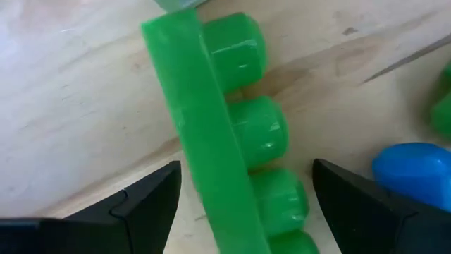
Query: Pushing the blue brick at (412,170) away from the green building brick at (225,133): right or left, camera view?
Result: right
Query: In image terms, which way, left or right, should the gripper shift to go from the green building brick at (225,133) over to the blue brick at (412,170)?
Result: right
